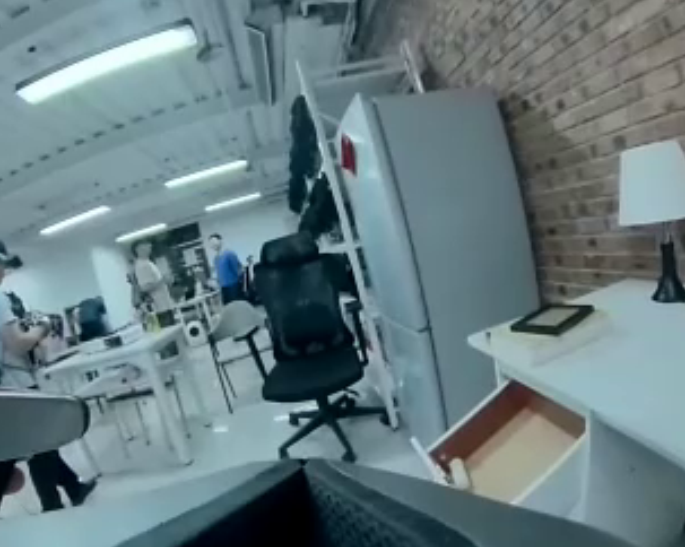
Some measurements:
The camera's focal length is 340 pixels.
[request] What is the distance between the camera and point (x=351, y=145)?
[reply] 1.31 m
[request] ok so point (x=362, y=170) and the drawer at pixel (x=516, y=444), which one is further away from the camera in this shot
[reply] point (x=362, y=170)
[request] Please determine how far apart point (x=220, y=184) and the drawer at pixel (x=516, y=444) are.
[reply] 4.38 m
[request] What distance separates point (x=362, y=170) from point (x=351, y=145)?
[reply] 0.11 m
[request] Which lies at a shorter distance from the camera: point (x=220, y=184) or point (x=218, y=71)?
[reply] point (x=218, y=71)
